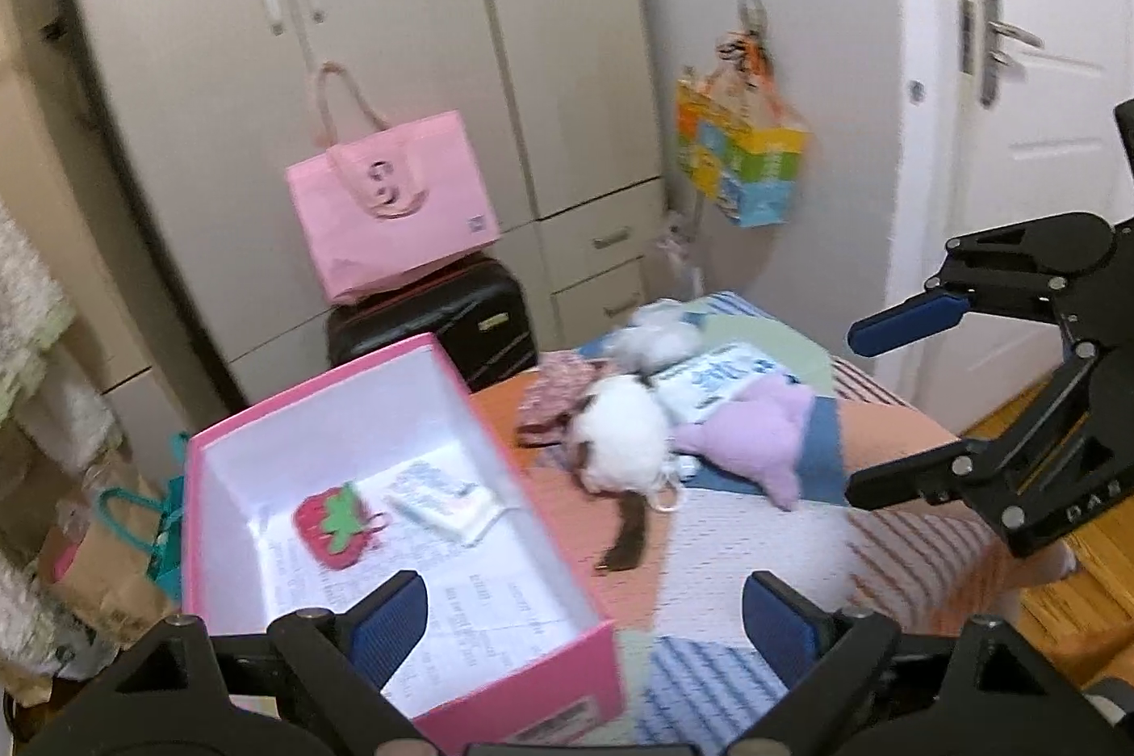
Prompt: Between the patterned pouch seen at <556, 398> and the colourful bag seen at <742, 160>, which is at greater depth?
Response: I think the colourful bag.

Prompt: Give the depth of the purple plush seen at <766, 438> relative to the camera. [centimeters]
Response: Looks like 42.1 centimeters.

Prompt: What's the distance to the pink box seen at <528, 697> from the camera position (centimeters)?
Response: Its depth is about 25.1 centimeters.

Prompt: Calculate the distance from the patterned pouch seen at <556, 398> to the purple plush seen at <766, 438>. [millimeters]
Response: They're about 160 millimeters apart.

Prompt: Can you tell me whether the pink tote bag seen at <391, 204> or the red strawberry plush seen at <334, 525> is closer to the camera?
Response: The red strawberry plush is nearer the lens.

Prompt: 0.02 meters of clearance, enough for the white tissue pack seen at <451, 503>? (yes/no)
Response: No.

